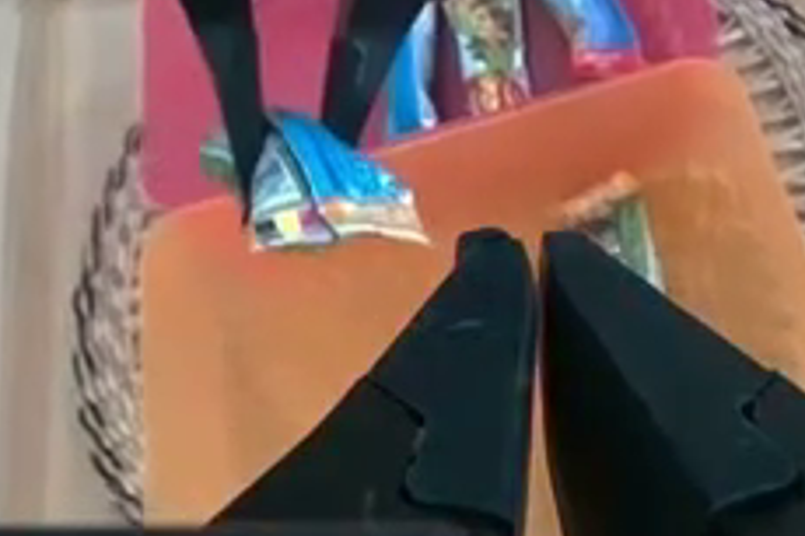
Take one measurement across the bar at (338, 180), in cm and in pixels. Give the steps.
Real size ≈ 3.6 cm
Endpoints: (253, 180), (400, 180)
Size in the image = 400 − 253 = 147 px
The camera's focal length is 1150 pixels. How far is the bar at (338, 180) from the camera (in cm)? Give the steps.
Depth = focal length × real size ÷ size in the image = 1150 × 3.6 ÷ 147 = 28.2 cm
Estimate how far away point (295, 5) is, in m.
0.620
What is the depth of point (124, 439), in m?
0.499
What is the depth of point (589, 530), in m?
0.087
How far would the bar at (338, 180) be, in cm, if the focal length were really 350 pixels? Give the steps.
Depth = focal length × real size ÷ size in the image = 350 × 3.6 ÷ 147 = 8.6 cm
